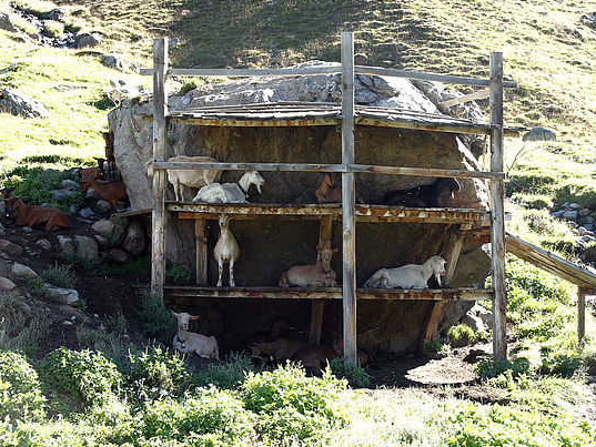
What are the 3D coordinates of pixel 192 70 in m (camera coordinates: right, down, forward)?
(-1.97, -2.86, 11.69)

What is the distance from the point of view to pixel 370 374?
488 inches

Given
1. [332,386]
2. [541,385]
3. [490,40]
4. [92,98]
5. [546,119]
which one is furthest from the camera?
[490,40]

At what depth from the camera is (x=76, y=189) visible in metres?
17.0

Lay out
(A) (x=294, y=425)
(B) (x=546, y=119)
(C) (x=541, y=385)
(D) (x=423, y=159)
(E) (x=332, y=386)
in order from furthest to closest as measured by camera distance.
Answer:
(B) (x=546, y=119), (D) (x=423, y=159), (C) (x=541, y=385), (E) (x=332, y=386), (A) (x=294, y=425)

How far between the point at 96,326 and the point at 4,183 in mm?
7722

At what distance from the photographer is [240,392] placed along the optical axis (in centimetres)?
909

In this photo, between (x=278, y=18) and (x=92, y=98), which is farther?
(x=278, y=18)

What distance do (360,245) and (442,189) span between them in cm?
222

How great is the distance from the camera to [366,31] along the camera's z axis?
126ft

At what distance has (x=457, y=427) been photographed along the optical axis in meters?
7.48

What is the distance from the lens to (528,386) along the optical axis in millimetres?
10757

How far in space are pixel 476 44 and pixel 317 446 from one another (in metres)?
34.3

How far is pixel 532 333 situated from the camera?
14.8 meters

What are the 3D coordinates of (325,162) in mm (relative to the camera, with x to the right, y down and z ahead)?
(615, -1358, 14028)

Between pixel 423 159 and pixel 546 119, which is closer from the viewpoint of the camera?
pixel 423 159

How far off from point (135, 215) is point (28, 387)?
7.01 meters

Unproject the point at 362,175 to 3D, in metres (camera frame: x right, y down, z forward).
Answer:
(1.45, -1.08, 14.27)

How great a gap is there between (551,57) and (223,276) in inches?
1252

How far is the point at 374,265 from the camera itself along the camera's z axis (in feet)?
47.6

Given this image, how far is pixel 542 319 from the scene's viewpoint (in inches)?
599

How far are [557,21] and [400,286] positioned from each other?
36907 mm

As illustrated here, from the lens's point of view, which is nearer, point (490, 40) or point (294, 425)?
point (294, 425)
